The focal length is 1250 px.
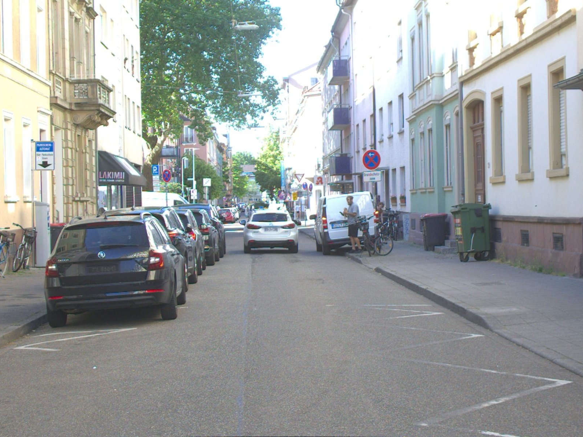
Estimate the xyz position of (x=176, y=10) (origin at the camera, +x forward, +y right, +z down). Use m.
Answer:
(78.53, -7.23, -13.02)

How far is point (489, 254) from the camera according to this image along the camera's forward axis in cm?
2929

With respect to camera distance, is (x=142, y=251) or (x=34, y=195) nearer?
(x=142, y=251)

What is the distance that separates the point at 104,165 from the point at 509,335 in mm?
31875

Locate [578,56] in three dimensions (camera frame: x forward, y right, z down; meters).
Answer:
(22.34, 5.13, -2.87)

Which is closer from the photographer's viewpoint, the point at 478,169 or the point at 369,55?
the point at 478,169

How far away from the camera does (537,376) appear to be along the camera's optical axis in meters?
11.4

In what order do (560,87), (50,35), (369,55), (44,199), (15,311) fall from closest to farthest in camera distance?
(15,311) → (560,87) → (44,199) → (50,35) → (369,55)

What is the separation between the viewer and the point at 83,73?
40.2 meters

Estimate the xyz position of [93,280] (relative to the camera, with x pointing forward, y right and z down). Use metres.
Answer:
(16.19, -2.57, 0.81)

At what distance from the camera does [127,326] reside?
55.2ft

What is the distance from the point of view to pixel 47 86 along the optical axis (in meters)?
34.1

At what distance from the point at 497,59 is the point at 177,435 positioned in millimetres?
23099

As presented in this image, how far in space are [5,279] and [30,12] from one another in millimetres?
8405

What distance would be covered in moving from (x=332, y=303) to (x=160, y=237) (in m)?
4.38

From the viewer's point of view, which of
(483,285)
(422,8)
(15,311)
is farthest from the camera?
(422,8)

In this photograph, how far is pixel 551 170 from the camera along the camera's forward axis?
975 inches

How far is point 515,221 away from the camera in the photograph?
27998mm

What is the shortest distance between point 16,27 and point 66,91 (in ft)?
20.7

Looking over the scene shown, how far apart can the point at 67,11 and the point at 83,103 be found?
2.96 metres

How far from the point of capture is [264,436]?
840cm

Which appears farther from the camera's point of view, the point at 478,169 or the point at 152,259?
the point at 478,169

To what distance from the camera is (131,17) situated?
186 feet
